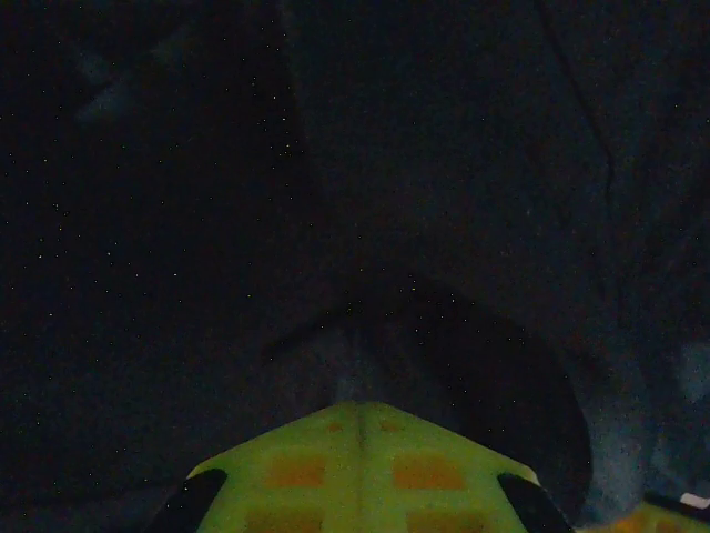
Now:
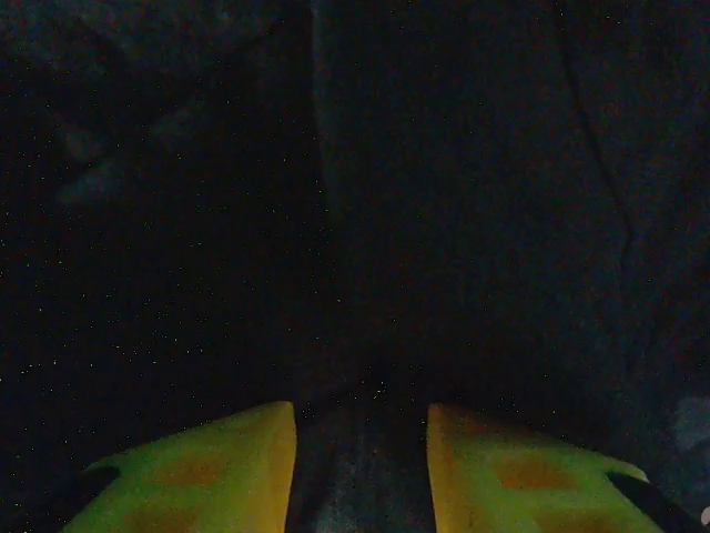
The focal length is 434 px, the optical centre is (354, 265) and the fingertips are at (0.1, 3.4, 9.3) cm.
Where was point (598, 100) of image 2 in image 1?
[570, 30]
